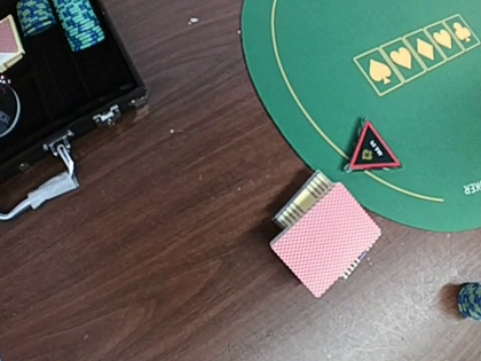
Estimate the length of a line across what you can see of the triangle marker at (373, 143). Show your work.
Actual span ≈ 5.0 cm
Endpoints: (372, 123), (375, 168)
Apparent span = sqrt((375 - 372)^2 + (168 - 123)^2) = 45 px
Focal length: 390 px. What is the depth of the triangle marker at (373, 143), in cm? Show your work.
Depth = focal length * actual span / apparent span = 390 * 5.0 / 45 = 43.3 cm
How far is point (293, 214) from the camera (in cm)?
36.4
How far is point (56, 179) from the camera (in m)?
0.335
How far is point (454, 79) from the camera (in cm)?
46.1
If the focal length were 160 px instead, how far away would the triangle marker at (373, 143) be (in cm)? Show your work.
Depth = focal length * actual span / apparent span = 160 * 5.0 / 45 = 17.8 cm
